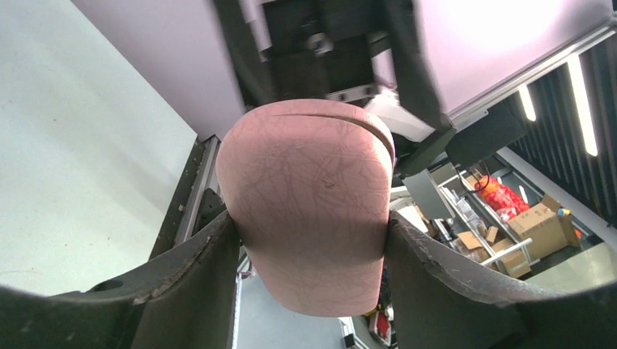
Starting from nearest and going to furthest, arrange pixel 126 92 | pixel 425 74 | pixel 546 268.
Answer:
pixel 425 74
pixel 126 92
pixel 546 268

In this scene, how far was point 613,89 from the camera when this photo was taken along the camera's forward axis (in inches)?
102.30

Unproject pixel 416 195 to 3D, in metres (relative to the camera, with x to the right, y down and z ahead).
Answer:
(0.394, 0.077, 1.256)

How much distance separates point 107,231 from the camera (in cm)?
40.8

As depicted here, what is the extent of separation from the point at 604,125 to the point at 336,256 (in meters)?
3.819

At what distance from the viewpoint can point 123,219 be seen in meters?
0.441

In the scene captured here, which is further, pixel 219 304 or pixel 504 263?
pixel 504 263

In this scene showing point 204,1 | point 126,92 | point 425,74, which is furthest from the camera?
point 204,1

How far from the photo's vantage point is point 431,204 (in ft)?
3.992

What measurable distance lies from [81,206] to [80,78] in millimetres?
231

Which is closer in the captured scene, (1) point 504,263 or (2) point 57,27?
(2) point 57,27

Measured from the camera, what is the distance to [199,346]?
0.093 m

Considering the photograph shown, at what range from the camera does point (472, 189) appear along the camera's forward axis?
4.158m

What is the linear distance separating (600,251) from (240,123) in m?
4.744

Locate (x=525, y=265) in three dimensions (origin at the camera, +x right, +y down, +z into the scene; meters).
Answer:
(2.444, 1.023, 3.832)

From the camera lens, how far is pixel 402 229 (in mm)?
116

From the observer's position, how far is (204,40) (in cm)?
71.3

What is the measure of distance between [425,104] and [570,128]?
13.842 feet

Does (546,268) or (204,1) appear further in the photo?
(546,268)

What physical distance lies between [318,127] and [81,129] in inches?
18.57

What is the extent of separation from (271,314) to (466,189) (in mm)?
4103

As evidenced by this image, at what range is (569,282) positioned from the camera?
356.2cm

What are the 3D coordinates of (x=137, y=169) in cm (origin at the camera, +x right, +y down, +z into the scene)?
(-25.3, -0.7, 51.8)
